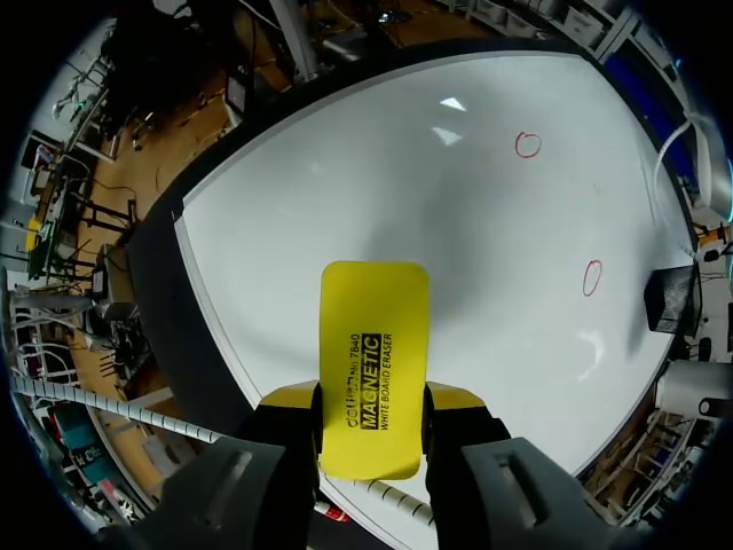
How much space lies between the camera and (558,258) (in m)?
0.18

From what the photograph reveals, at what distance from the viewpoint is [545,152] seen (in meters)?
0.19

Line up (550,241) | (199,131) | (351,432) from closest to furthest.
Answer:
(351,432) → (550,241) → (199,131)

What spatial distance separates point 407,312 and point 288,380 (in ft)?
0.50

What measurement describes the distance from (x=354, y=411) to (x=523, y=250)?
0.628 ft

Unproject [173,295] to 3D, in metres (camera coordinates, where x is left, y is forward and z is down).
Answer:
(0.229, 0.208, 0.017)

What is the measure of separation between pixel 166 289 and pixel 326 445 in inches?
10.40

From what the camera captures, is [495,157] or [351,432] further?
[495,157]

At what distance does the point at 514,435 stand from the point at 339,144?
33.4 centimetres

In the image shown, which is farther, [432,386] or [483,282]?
[483,282]

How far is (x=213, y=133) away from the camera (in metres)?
1.07

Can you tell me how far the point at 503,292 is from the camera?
0.606 ft

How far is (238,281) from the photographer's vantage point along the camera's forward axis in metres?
0.20

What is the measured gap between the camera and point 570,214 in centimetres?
18.4

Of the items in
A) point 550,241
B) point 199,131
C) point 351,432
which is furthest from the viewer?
point 199,131

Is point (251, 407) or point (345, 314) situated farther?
point (251, 407)

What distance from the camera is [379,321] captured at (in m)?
0.09

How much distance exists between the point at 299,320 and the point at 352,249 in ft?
0.24

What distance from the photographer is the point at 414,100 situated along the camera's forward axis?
7.91 inches

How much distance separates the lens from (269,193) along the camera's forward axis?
0.20 meters

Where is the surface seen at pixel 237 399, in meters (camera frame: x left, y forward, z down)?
(0.137, 0.196, 0.121)

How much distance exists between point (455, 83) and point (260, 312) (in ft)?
1.07

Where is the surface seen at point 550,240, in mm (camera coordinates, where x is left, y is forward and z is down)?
(-171, 184, -39)
